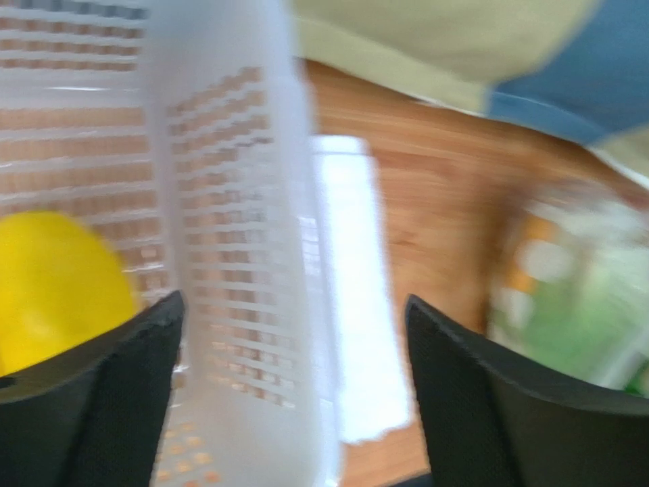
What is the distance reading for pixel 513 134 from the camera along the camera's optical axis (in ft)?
1.446

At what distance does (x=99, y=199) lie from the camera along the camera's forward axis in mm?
241

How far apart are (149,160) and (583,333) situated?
34.3 centimetres

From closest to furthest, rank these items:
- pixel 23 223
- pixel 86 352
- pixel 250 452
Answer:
pixel 86 352
pixel 23 223
pixel 250 452

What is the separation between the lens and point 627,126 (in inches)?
15.12

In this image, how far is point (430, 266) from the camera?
383 mm

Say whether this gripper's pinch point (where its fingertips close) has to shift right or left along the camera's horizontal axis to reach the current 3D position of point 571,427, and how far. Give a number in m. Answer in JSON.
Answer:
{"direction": "right", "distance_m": 0.044}

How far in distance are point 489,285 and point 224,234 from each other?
0.291 m

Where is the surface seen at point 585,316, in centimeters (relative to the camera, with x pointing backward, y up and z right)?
(-35.1, -5.7, 20.2)

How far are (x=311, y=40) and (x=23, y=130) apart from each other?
164mm

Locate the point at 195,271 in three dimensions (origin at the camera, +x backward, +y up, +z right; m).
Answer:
(-0.254, -0.016, -0.076)

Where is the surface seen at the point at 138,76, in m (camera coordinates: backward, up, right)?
(-0.243, 0.095, -0.106)

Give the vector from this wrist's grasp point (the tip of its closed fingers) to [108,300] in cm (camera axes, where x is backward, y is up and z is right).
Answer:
(-4.2, -0.5, -8.7)

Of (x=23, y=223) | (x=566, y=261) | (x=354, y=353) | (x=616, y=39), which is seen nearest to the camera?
(x=23, y=223)

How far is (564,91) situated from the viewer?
0.336 metres

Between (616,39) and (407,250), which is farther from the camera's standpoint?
(407,250)

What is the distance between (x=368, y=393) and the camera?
25.9cm

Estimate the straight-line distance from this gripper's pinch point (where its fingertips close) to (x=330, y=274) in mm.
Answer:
57

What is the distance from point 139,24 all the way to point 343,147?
0.123 meters

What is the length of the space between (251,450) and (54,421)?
0.181 m

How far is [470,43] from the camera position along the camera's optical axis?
0.269 m

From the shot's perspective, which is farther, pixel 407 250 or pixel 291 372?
pixel 407 250

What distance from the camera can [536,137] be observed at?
46.1 centimetres

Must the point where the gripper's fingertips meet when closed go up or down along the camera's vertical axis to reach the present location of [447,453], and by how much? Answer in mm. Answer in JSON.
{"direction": "down", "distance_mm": 30}

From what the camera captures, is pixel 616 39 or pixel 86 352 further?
pixel 616 39

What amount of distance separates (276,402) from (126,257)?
0.120 m

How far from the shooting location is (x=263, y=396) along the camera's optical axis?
0.225 meters
